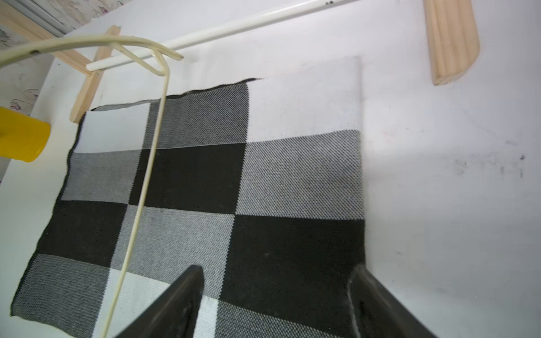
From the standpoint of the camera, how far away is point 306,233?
0.541 feet

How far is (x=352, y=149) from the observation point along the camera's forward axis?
0.171 metres

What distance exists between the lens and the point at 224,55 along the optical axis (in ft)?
0.914

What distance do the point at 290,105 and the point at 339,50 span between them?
0.081 m

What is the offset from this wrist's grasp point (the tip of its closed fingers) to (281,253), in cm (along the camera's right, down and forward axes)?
(0.7, 1.9, 7.2)

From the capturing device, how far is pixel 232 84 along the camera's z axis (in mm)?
251

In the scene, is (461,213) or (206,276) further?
(206,276)

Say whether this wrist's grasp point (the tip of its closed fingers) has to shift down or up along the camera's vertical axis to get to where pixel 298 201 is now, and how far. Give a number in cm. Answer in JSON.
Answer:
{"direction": "up", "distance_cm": 2.2}

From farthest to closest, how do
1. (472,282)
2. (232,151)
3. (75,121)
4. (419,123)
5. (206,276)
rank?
(75,121) → (232,151) → (206,276) → (419,123) → (472,282)

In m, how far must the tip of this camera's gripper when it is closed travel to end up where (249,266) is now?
0.088

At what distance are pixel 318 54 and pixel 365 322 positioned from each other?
23.1 centimetres

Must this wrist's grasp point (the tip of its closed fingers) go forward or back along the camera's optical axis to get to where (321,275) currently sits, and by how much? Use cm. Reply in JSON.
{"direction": "forward", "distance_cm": 5.7}

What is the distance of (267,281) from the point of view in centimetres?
16.5

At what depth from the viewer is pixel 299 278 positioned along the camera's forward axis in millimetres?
157

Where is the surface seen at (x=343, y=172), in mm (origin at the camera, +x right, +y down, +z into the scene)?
(63, 3, 168)

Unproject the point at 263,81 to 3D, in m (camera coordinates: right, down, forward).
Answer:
(-0.010, -0.097, 0.227)

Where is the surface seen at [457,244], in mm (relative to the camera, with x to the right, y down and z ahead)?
(131, 50, 134)

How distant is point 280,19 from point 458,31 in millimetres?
191

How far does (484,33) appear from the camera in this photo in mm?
164

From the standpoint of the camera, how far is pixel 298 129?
0.637ft

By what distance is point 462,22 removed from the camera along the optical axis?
163 millimetres

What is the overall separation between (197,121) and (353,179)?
0.653ft

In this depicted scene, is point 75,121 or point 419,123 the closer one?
point 419,123

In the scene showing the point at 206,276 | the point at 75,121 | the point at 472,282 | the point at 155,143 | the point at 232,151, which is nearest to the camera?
the point at 472,282

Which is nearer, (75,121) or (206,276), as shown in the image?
(206,276)

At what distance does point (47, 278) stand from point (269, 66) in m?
0.418

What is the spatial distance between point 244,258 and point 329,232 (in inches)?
3.22
